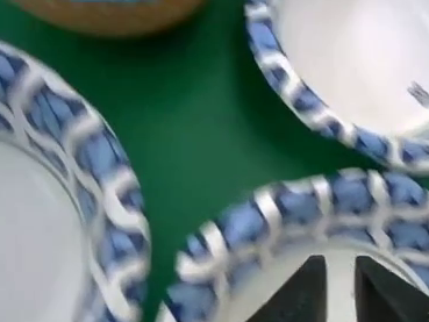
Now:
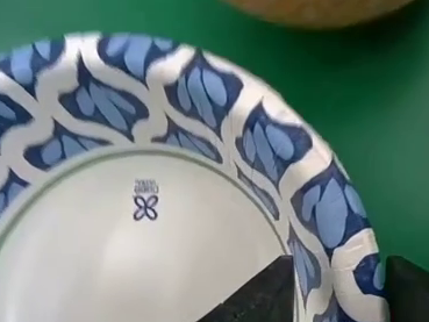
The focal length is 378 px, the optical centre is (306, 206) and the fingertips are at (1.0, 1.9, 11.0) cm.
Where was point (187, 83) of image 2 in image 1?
out of view
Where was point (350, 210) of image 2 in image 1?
[121, 158]
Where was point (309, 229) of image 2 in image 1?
[89, 176]
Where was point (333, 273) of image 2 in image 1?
[105, 203]
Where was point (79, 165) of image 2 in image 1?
out of view
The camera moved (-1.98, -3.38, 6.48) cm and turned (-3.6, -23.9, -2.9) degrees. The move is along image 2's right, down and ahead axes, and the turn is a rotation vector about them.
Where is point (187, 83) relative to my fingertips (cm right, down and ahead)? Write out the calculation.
Same point in image 1: out of view, so can't triangulate
Depth ≈ 11.5 cm
Right of the camera = (x - centre x) * depth / focal length = (187 - 306) * 11.5 / 378 = -3.6 cm
Down from the camera = (y - centre y) * depth / focal length = (83 - 206) * 11.5 / 378 = -3.7 cm
From the fingertips = (right, down, depth) - fingertips = (-3.6, -3.7, 11.5) - (1.0, 1.9, 11.0) = (-4.6, -5.6, 0.5) cm
Between the fingers? no
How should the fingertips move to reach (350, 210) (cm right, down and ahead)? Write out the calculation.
Same point in image 1: (121, 158)
Lens distortion: small
Corrected for the turn = (121, 158) rotated by (3.6, 23.9, 2.9) degrees = (294, 135)
Parallax in y = 135 - 210 = -75 px
Pixels from centre = 135 - 206 = -71 px
Depth = (focal length * move down - pixels from centre * move ahead) / parallax = (378 * (-3.38) - (-71) * 6.48) / (-75) = (-1277.64 - (-460.08)) / (-75) = -817.56 / (-75) = 10.9 cm
Right of the camera = (x - centre x) * depth / focal length = (350 - 306) * 10.9 / 378 = 1.3 cm
Down from the camera = (y - centre y) * depth / focal length = (210 - 206) * 10.9 / 378 = 0.1 cm
From the fingertips = (right, down, depth) - fingertips = (1.3, 0.1, 10.9) - (1.0, 1.9, 11.0) = (0.3, -1.8, -0.1) cm
Between the fingers? maybe
